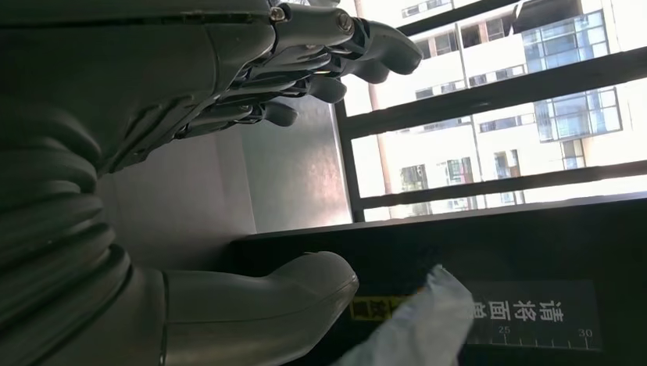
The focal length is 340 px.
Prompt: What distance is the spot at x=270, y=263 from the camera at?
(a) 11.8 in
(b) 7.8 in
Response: a

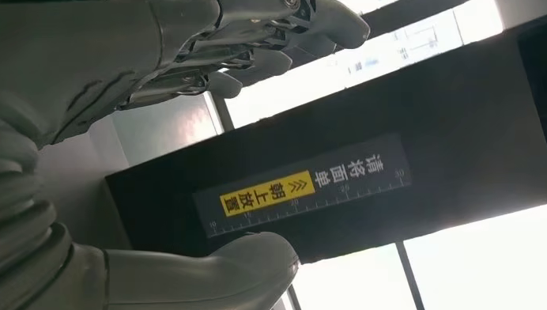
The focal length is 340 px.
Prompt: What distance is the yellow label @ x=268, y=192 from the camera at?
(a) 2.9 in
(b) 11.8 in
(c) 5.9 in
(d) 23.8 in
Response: b

